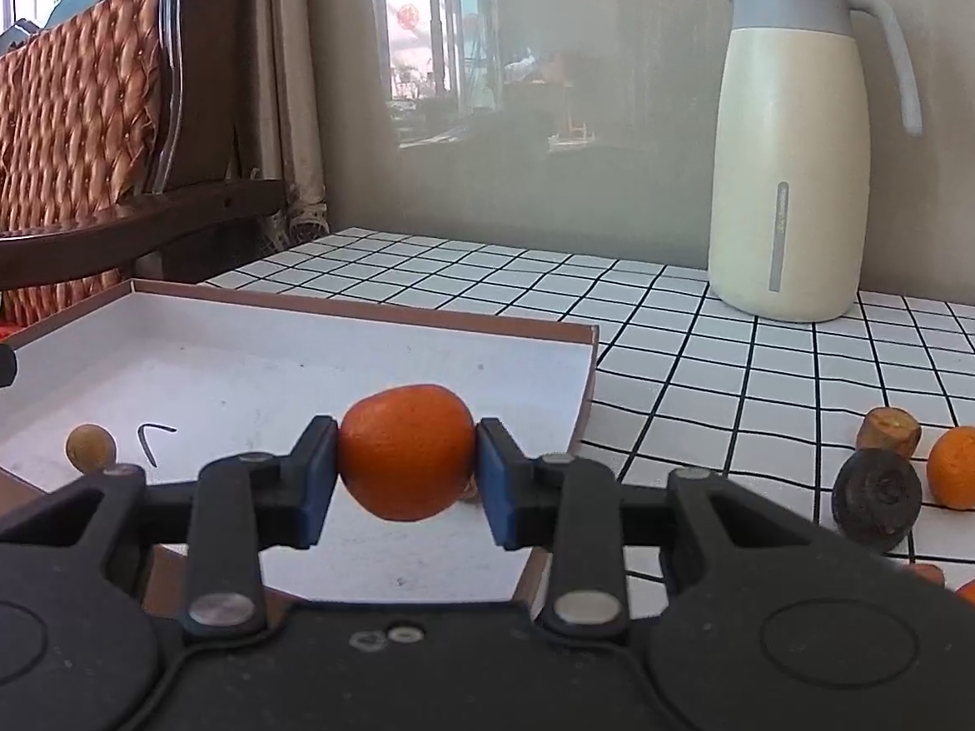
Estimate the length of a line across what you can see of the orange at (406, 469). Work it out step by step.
Real span: about 2.9 cm
Opposite edges: (406, 386), (406, 520)
Apparent span = 520 - 386 = 134 px
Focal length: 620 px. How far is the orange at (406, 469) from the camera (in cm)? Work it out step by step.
Distance from the camera = focal length * real span / apparent span = 620 * 2.9 / 134 = 13.4 cm
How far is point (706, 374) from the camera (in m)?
0.35
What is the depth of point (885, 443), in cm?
22.2
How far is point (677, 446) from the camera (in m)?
0.28
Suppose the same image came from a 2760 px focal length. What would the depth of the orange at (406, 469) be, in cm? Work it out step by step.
Distance from the camera = focal length * real span / apparent span = 2760 * 2.9 / 134 = 59.7 cm
